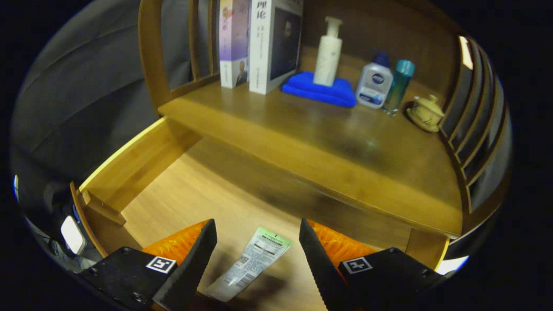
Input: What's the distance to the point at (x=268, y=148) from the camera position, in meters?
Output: 0.187 m
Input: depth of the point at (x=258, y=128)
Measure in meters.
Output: 0.214 m
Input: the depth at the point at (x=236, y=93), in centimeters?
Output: 28.3 cm
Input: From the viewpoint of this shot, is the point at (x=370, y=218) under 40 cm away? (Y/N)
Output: Y
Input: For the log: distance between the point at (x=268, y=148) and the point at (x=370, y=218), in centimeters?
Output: 21.5 cm
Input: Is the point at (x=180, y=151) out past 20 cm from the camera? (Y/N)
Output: Y
